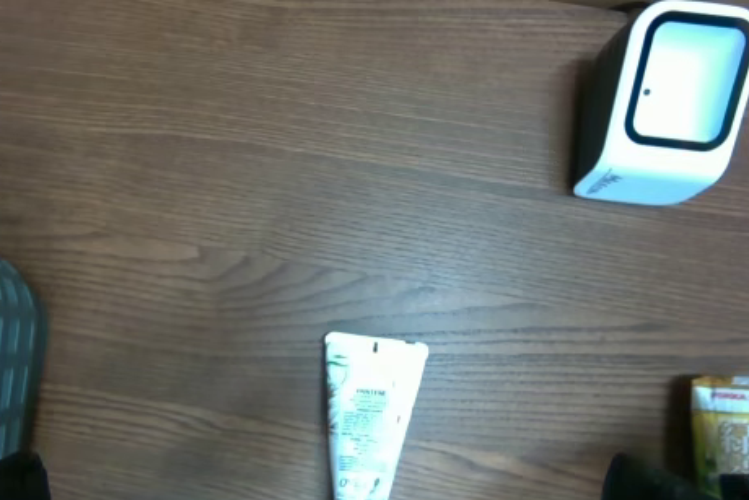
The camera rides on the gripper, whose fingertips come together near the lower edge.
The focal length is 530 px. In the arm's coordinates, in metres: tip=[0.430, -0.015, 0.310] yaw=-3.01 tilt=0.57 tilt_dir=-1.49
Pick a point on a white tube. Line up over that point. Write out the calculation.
White tube: pixel (373, 365)
Spot straight below the gripper: (300, 384)
Gap right in the image ≈ 0.053 m
Gap up in the image ≈ 0.015 m
Image right, in the arm's axes = (cos(yaw), sin(yaw)) = (cos(-3.01), sin(-3.01)) = (-0.991, -0.131)
Image up, in the arm's axes = (-sin(yaw), cos(yaw)) = (0.131, -0.991)
Move = gap right · image right + gap up · image up = 0.053 · (-0.991, -0.131) + 0.015 · (0.131, -0.991) = (-0.051, -0.022) m
New position = tip + move = (0.430, -0.015) + (-0.051, -0.022) = (0.379, -0.037) m
Distance to move = √((-0.051)² + (-0.022)²) = 0.056 m
Lined up already (within 0.02 m)? 0.056 ≥ 0.02, so no
